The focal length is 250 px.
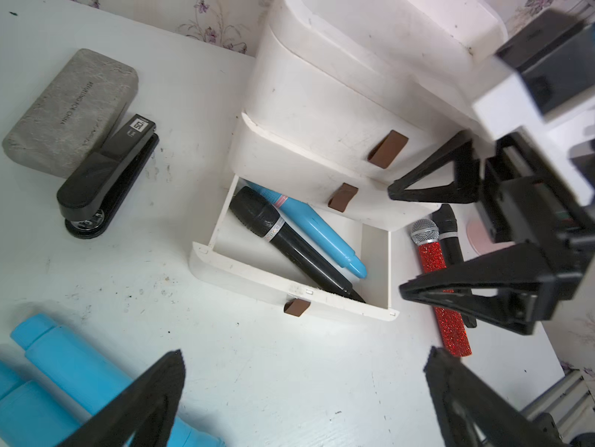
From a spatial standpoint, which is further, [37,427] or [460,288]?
[37,427]

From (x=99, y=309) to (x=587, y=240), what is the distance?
0.39 m

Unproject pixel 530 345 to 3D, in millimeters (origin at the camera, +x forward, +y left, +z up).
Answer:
(544, -526, -256)

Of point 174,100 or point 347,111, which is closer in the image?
point 347,111

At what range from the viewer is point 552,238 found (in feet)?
0.44

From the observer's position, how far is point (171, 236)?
1.046 feet

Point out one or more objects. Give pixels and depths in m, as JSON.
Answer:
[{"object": "blue microphone", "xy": [314, 228], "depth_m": 0.361}, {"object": "black microphone", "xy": [292, 246], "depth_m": 0.336}, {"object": "bottom drawer", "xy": [248, 276], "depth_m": 0.265}]

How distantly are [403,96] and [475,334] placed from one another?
1.617 feet

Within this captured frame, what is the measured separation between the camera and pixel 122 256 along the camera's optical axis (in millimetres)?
292

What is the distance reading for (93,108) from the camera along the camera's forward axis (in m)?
0.30

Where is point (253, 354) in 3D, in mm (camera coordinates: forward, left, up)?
(310, 53, -149)

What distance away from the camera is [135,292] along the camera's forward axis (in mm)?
285

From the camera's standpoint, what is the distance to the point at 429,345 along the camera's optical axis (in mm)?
427

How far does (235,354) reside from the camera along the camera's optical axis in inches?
11.90

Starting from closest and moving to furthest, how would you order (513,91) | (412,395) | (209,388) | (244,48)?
(513,91) → (209,388) → (412,395) → (244,48)

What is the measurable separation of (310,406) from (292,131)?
0.31 meters

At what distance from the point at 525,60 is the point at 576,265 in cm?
9.9

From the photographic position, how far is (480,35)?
0.27 meters
